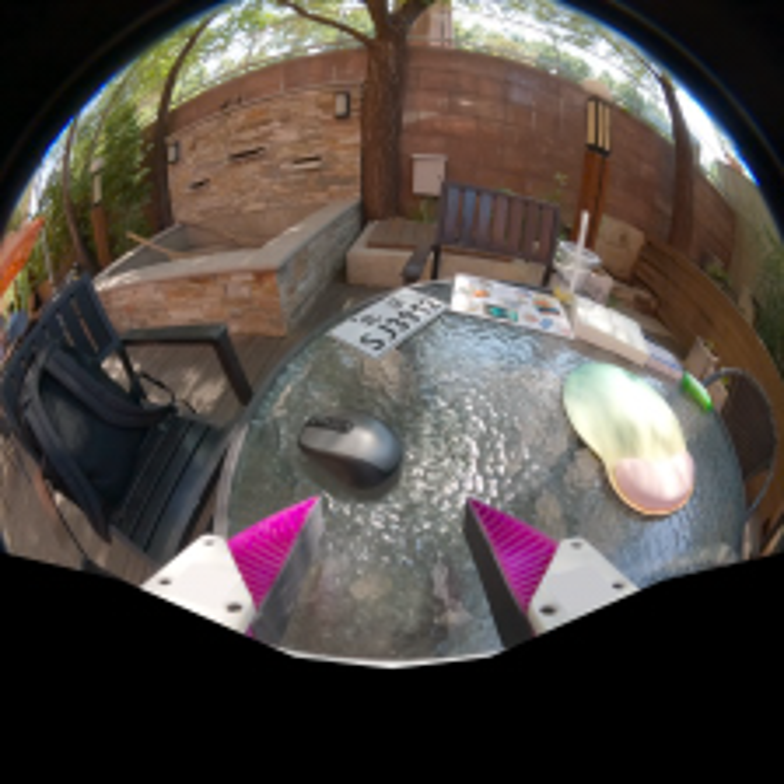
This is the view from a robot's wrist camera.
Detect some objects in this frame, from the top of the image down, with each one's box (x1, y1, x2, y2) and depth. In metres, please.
- brown wooden bench: [402, 182, 560, 284], 0.987 m
- clear plastic cup: [556, 242, 602, 294], 0.445 m
- sticker sheet: [452, 273, 574, 340], 0.492 m
- sticker sheet: [329, 290, 448, 357], 0.428 m
- white box: [570, 298, 651, 364], 0.416 m
- black computer mouse: [298, 410, 402, 490], 0.233 m

